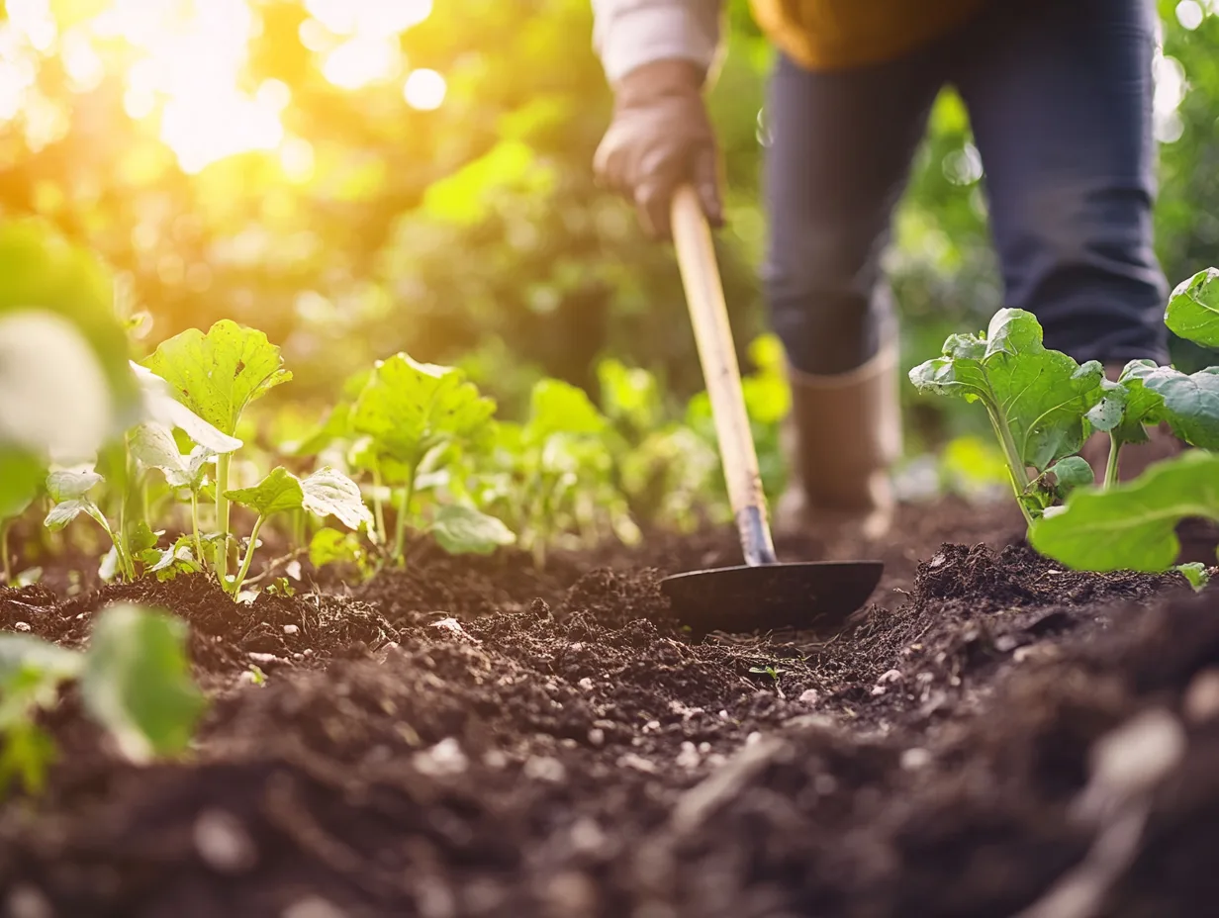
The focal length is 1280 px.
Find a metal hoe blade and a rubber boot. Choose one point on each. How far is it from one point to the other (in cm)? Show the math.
Metal hoe blade: pixel (773, 596), depth ~ 95.7 cm
Rubber boot: pixel (842, 451), depth ~ 169.2 cm
Difference across the image ~ 21.6 cm
Depth difference = 169.2 - 95.7 = 73.5 cm
Straight-line distance = sqrt(difference across the image**2 + depth difference**2) = sqrt(21.6**2 + 73.5**2) = 76.6 cm
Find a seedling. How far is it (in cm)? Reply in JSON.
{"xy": [221, 393], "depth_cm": 83.8}
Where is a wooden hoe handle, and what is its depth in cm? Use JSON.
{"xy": [719, 376], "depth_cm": 112.1}
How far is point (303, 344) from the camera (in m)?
2.389
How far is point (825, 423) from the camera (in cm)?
166.5
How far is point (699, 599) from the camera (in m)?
0.955
